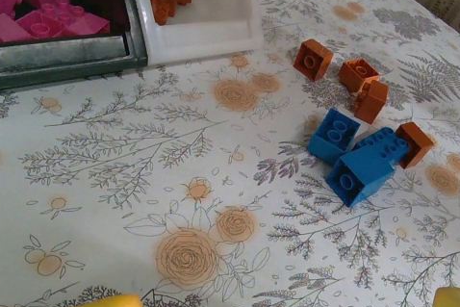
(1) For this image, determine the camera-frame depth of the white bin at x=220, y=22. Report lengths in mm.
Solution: about 345 mm
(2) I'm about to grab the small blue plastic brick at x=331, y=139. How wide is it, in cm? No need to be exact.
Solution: about 3 cm
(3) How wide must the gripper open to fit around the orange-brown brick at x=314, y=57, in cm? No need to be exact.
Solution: about 4 cm
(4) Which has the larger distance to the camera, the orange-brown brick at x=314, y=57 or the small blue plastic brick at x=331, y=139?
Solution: the orange-brown brick
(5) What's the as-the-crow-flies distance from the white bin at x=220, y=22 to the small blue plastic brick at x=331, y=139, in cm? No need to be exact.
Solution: about 15 cm
